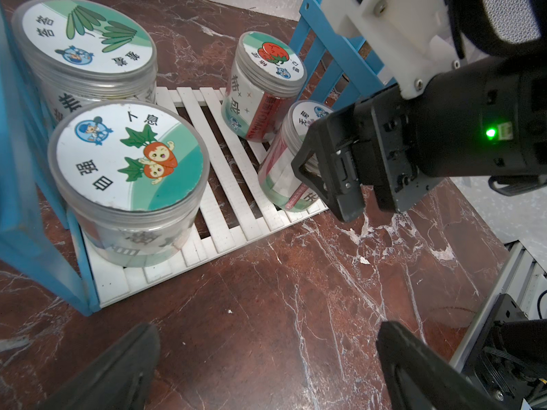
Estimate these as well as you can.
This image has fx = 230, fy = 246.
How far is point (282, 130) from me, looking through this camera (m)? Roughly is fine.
0.22 metres

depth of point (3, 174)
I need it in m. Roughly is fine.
0.07 metres

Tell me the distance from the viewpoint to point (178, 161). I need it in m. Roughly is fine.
0.14 metres

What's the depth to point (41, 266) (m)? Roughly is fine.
0.09 metres

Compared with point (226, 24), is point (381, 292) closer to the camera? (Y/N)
Y

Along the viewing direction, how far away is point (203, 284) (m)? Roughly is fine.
0.22 metres

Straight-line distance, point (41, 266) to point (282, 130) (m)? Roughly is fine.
0.19 metres

